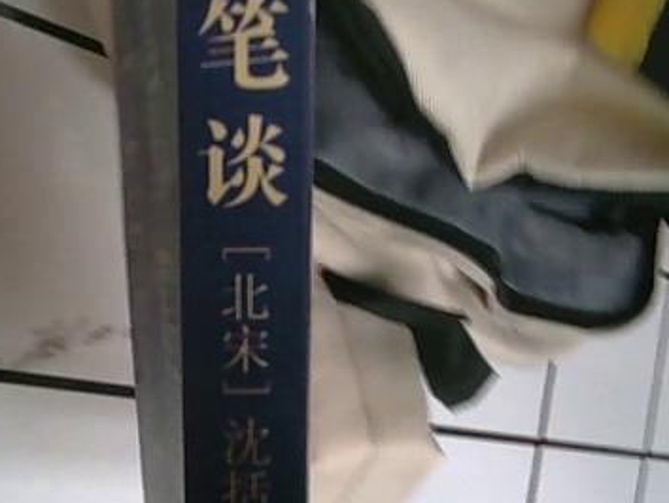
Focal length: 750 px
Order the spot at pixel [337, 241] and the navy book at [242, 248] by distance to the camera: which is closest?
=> The nearer one is the navy book at [242, 248].
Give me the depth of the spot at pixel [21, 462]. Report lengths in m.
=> It's roughly 0.202 m from the lens.
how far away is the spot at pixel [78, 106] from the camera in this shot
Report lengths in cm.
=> Close to 21.7 cm.
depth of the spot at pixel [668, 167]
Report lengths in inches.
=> 9.0 in or so.
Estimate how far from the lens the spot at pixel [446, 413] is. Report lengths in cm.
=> Roughly 32.0 cm.
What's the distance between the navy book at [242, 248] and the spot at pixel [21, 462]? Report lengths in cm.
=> Around 18.1 cm.
